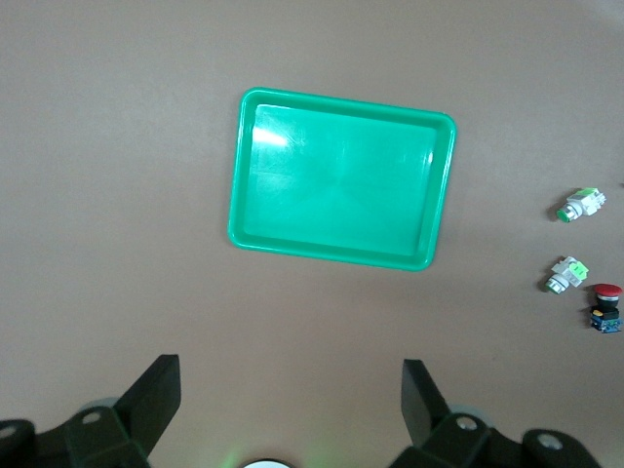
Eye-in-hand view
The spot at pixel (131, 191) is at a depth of 621 mm.
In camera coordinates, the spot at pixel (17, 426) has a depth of 98 mm.
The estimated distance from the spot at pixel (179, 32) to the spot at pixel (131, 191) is 262 mm.
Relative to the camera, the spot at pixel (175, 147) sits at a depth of 610 mm.
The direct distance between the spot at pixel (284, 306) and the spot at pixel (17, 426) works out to 564 mm.
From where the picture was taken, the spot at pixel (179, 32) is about 580 mm away.
